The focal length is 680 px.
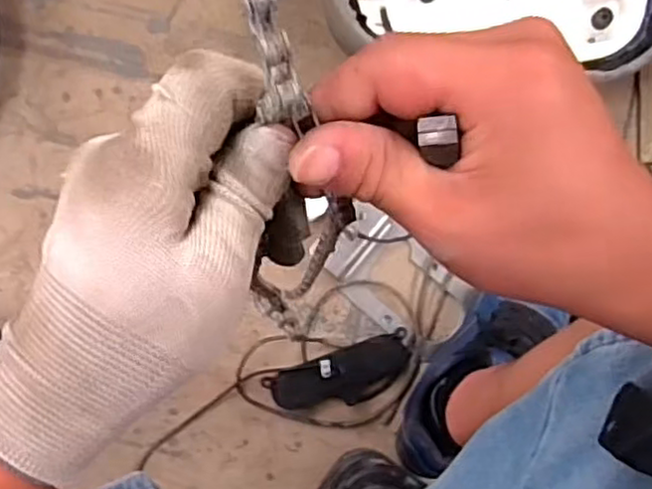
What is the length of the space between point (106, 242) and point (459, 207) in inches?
4.31

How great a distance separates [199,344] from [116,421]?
4.2 centimetres

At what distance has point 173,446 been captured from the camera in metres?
0.765

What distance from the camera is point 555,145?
0.207m

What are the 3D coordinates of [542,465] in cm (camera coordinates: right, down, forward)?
(12.8, 13.2, 39.1)

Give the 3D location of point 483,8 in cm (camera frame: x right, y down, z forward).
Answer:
(16.8, -24.7, 79.0)

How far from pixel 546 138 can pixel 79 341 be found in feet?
0.509

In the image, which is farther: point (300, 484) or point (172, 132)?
point (300, 484)

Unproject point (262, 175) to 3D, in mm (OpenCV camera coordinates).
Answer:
(-21, -21, 228)

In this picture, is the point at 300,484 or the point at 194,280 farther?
the point at 300,484

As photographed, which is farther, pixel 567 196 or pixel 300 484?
pixel 300 484

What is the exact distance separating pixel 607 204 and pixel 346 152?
0.266 ft

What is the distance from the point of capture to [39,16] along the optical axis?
83.3 cm

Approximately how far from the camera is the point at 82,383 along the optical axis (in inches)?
8.44

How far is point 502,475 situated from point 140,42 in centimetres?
65.1

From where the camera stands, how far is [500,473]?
0.427m

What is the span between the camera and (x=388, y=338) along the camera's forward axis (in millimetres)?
789

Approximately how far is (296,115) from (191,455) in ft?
2.074

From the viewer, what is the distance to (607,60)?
0.791m

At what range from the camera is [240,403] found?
777 millimetres

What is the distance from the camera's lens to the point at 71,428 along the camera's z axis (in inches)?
8.52
